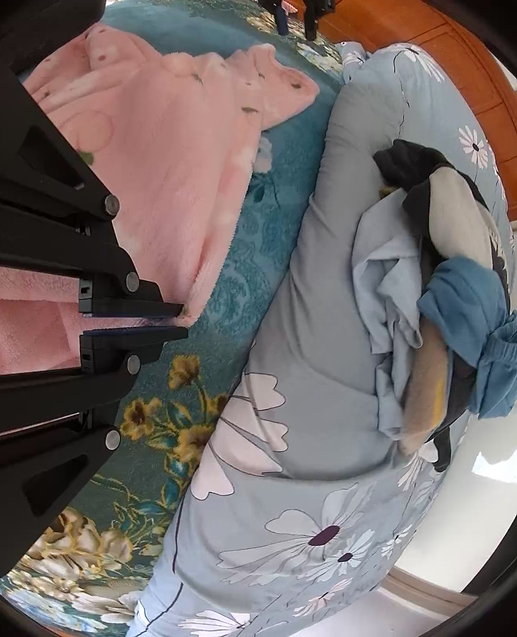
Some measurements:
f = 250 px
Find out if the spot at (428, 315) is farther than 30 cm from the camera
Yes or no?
No
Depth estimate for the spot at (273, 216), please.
~24.6 cm
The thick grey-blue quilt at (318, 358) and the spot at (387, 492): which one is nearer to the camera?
The thick grey-blue quilt at (318, 358)
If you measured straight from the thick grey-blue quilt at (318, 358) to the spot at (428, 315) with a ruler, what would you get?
~13.1 cm
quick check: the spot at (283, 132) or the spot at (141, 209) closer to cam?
The spot at (141, 209)
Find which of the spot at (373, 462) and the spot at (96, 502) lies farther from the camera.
The spot at (373, 462)
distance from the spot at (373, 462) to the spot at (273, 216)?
~32.1 cm
